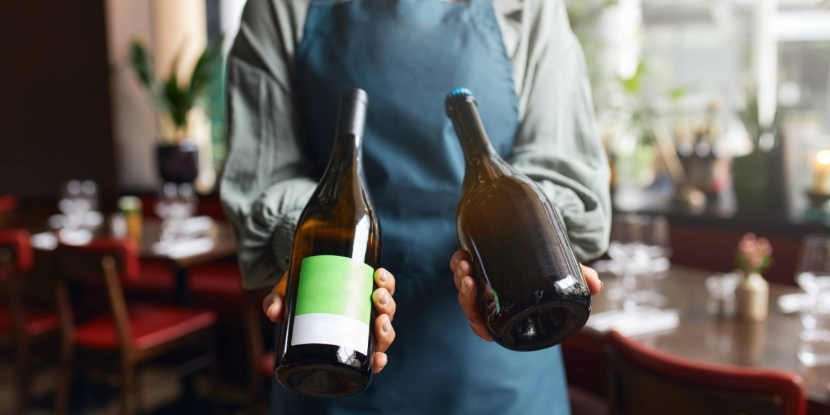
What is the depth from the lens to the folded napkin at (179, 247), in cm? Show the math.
Edge pixels: (153, 251), (214, 245)
Actual span across the view ≈ 26.4 cm
Span in the image = √((214 - 153)² + (251 - 245)²) = 61 px
Focal length ≈ 560 px
Depth = focal length × actual span / span in the image = 560 × 26.4 / 61 = 242.4 cm
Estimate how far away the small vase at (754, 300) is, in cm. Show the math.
Edge pixels: (752, 271), (752, 322)
Actual span across the view ≈ 12.4 cm
Span in the image = 322 - 271 = 51 px
Depth = focal length × actual span / span in the image = 560 × 12.4 / 51 = 136.2 cm
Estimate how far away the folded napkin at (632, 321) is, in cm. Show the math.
Edge pixels: (585, 326), (678, 315)
Actual span across the view ≈ 22.7 cm
Span in the image = √((678 - 585)² + (326 - 315)²) = 94 px
Depth = focal length × actual span / span in the image = 560 × 22.7 / 94 = 135.2 cm
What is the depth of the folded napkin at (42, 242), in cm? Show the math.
Edge pixels: (31, 241), (57, 241)
Actual span across the view ≈ 13.1 cm
Span in the image = 57 - 31 = 26 px
Depth = focal length × actual span / span in the image = 560 × 13.1 / 26 = 282.2 cm
